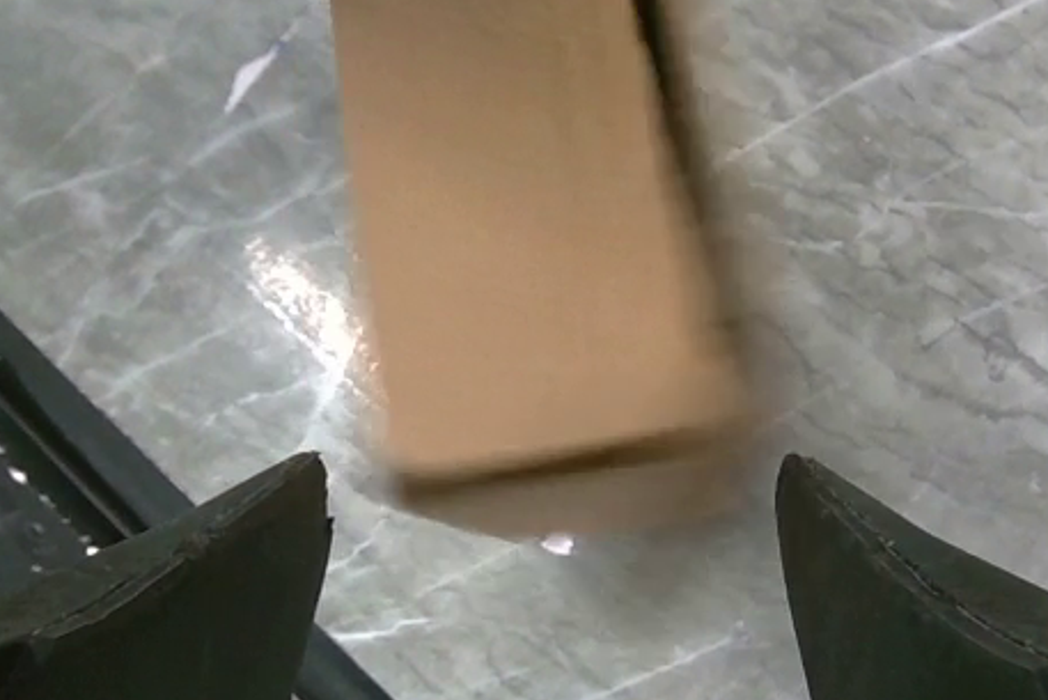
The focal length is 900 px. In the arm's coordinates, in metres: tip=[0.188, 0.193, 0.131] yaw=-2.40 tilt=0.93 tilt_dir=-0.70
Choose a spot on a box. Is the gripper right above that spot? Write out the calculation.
Box: at (546, 290)
Going straight down, the gripper lands at: (549, 479)
Gap right in the image ~ -0.001 m
Gap up in the image ~ 0.032 m
Image right, in the arm's axes = (cos(yaw), sin(yaw)) = (cos(-2.40), sin(-2.40)) = (-0.737, -0.675)
Image up, in the arm's axes = (-sin(yaw), cos(yaw)) = (0.675, -0.737)
Move = gap right * image right + gap up * image up = -0.001 * (-0.737, -0.675) + 0.032 * (0.675, -0.737) = (0.022, -0.023) m
New position = tip + move = (0.188, 0.193) + (0.022, -0.023) = (0.210, 0.170) m
Length of the move = sqrt(0.022**2 + (-0.023)**2) = 0.032 m
Lined up (within 0.02 m)? 0.032 >= 0.02, so no
